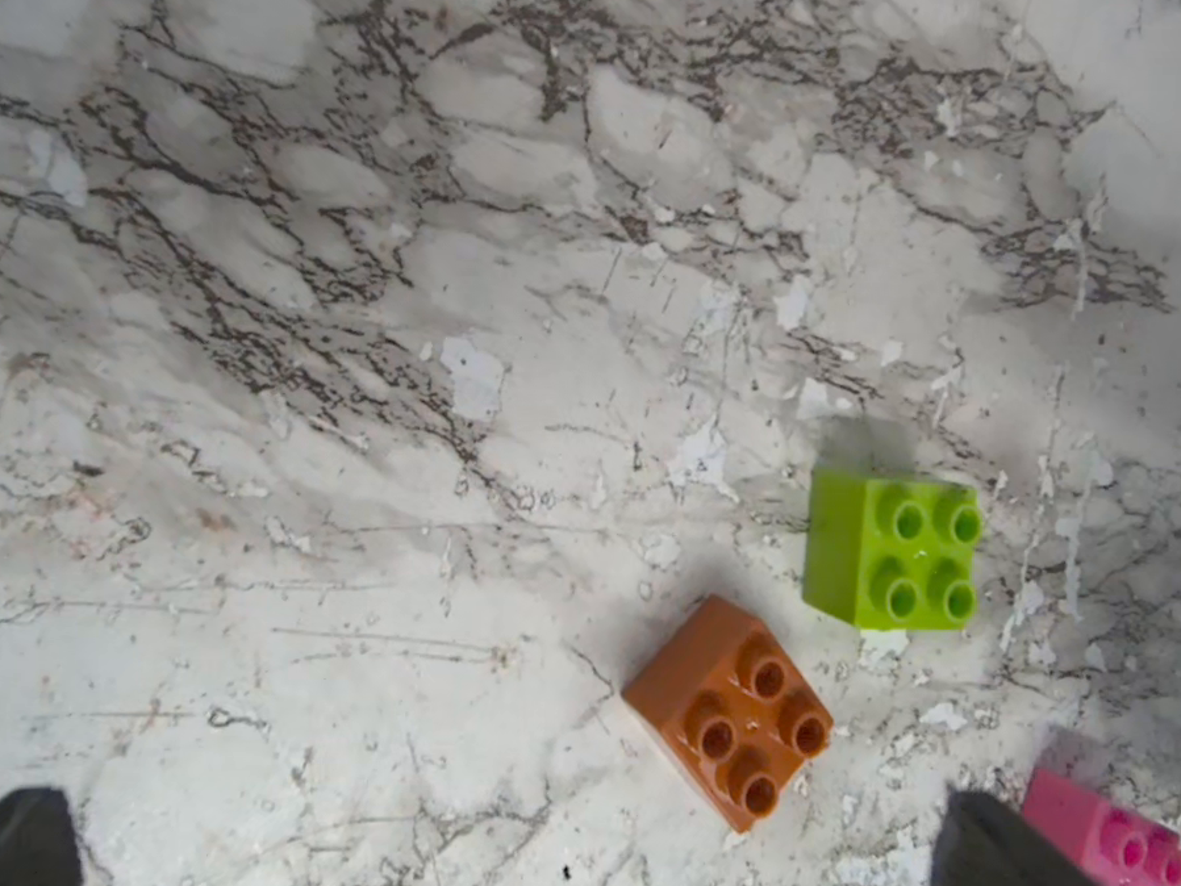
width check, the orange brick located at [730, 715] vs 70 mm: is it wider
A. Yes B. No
B
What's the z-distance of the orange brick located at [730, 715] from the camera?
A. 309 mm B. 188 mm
B
